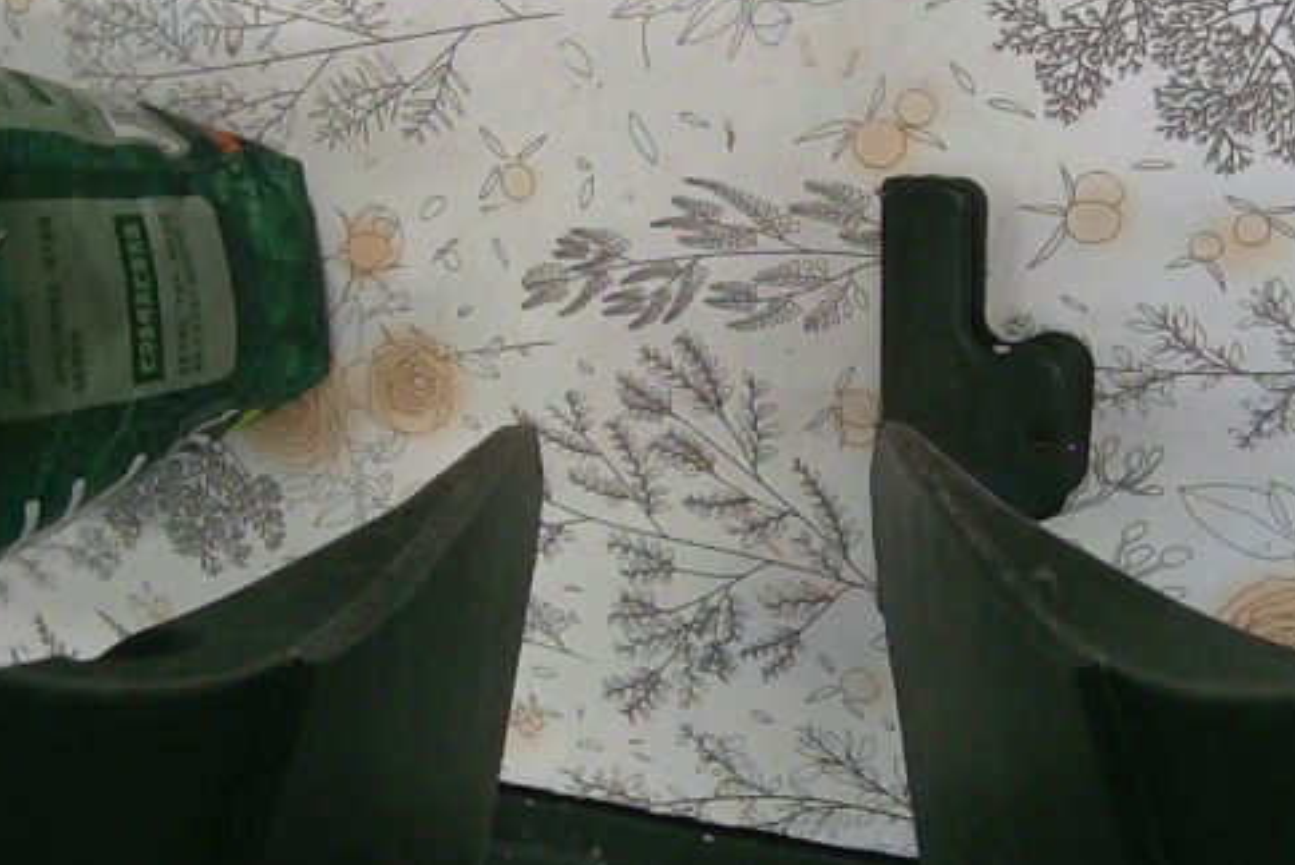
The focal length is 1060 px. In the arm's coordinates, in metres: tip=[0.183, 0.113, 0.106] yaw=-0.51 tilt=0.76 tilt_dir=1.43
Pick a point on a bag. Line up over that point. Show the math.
Bag: pixel (92, 274)
Spot straight below the gripper: (851, 328)
Offset right in the image ≈ -0.137 m
Offset up in the image ≈ 0.017 m
Image right, in the arm's axes = (cos(yaw), sin(yaw)) = (cos(-0.51), sin(-0.51)) = (0.873, -0.488)
Image up, in the arm's axes = (-sin(yaw), cos(yaw)) = (0.488, 0.873)
Move = offset right · image right + offset up · image up = -0.137 · (0.873, -0.488) + 0.017 · (0.488, 0.873) = (-0.111, 0.082) m
New position = tip + move = (0.183, 0.113) + (-0.111, 0.082) = (0.072, 0.195) m
Distance to move = √((-0.111)² + 0.082²) = 0.138 m
Already lined up (within 0.02 m)? 0.138 ≥ 0.02, so no
